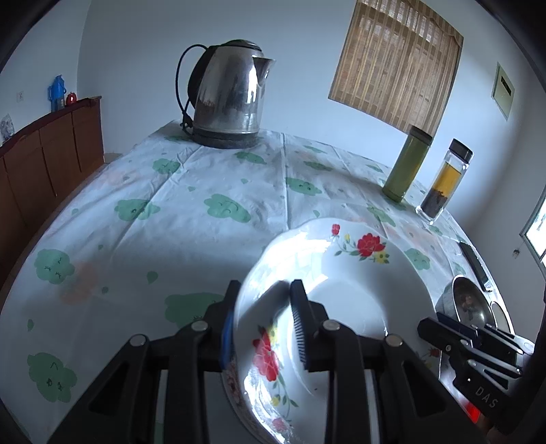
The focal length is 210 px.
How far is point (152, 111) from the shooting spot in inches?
55.83

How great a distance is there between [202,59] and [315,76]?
1324 millimetres

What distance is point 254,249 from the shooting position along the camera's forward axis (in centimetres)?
22.0

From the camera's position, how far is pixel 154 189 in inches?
10.18

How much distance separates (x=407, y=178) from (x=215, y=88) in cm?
46.3

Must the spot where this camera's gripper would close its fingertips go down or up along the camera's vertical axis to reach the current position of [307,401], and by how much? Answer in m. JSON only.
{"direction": "down", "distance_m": 0.065}

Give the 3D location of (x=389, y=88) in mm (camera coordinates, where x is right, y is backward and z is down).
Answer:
(1046, -1229, -1230)

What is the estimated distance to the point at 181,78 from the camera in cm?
124.6

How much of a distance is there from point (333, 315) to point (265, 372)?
0.071m

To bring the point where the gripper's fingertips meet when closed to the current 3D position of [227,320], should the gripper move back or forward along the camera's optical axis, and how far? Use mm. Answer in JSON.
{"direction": "back", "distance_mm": 46}

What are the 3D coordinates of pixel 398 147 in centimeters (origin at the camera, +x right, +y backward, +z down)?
(123.8, -155.9, -80.5)

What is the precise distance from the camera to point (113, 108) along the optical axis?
1.337 meters

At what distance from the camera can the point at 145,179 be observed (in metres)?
0.271

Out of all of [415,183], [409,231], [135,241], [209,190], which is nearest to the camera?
[135,241]

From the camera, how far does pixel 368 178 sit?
1.579 ft

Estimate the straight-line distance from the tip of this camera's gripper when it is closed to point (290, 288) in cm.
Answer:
2.1

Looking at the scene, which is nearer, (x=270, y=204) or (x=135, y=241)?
(x=135, y=241)

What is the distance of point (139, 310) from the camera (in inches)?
5.45

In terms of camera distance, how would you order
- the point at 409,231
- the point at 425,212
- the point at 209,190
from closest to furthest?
the point at 209,190 < the point at 409,231 < the point at 425,212

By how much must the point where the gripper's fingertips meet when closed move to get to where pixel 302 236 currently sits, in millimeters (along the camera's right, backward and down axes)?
(24, -5, -33)

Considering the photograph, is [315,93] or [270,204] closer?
[270,204]

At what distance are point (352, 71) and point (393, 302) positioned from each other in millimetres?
1808

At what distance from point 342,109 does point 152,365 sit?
6.054ft

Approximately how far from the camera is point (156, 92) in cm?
130.7

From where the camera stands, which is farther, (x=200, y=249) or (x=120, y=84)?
(x=120, y=84)

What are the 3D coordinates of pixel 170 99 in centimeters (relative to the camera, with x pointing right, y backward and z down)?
(-81.5, -136.5, -113.4)

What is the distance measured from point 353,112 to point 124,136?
214.1 cm
